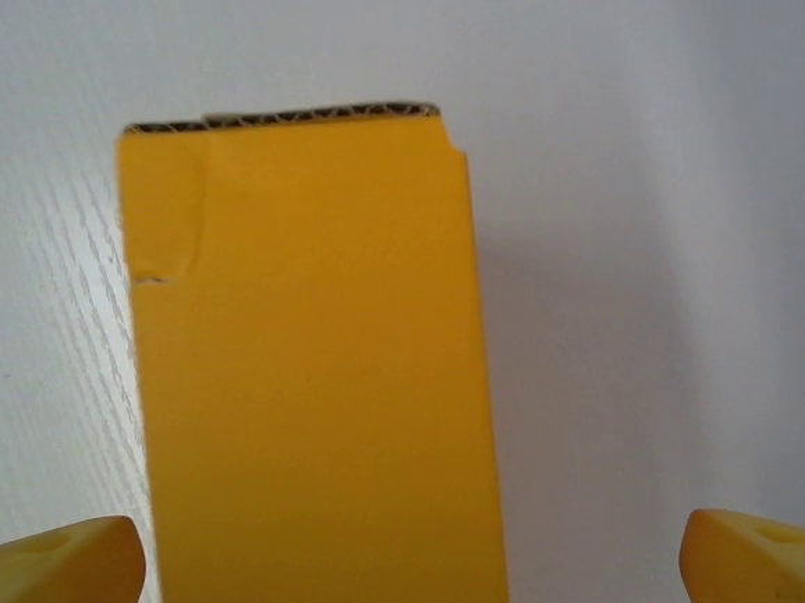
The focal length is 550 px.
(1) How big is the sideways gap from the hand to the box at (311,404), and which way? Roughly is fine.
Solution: 1cm left.
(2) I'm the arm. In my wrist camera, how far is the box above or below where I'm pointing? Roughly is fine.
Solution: 4cm up.
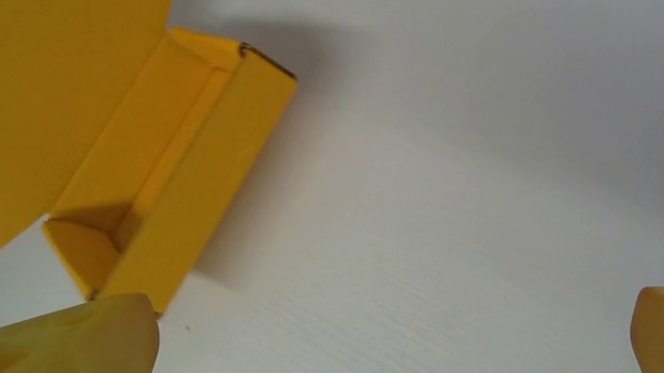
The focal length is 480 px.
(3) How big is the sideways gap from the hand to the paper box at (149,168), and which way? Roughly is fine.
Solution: 17cm left.
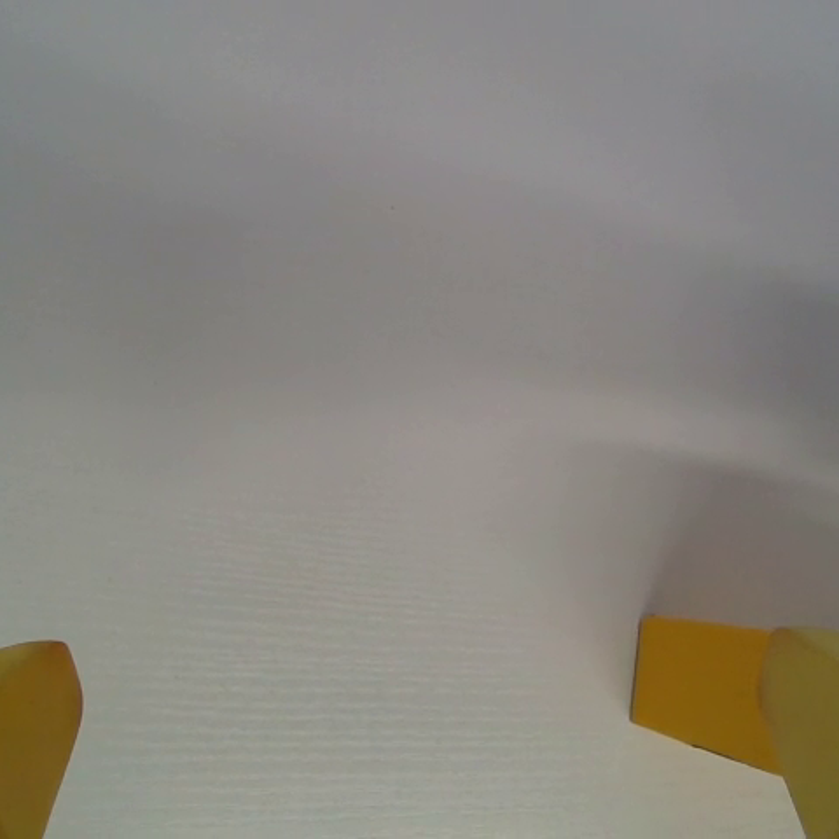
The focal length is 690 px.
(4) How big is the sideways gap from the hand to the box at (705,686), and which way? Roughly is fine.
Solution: 11cm right.
